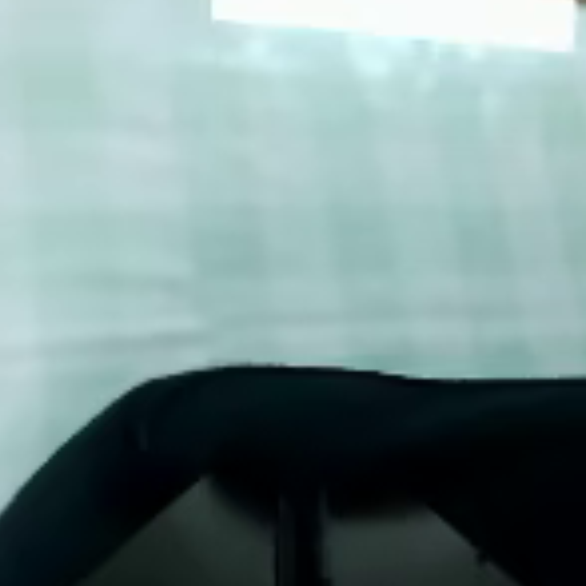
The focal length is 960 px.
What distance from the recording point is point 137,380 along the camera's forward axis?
0.44 meters

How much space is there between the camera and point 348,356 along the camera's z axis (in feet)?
1.59

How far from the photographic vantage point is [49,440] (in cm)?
42.2

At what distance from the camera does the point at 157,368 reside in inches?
17.60
